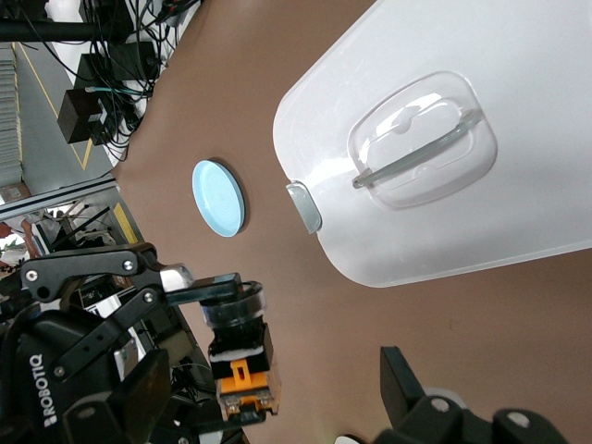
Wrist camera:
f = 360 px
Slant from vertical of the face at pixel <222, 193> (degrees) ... 89
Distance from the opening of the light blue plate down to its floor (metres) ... 0.010
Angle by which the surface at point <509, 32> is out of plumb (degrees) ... 88
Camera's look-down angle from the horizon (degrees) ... 40
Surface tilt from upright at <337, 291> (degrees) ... 90
